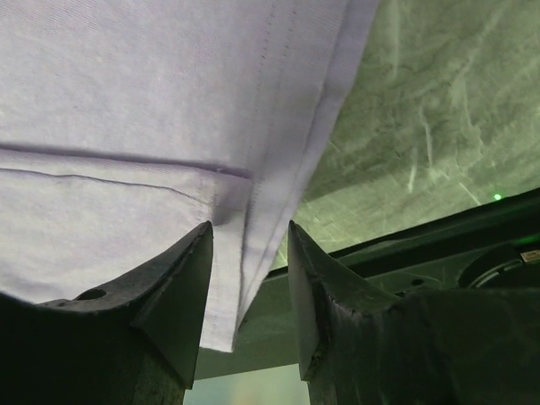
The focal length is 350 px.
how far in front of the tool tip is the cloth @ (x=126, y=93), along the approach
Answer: 2.7cm
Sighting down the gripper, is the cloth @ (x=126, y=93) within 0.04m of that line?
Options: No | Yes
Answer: No
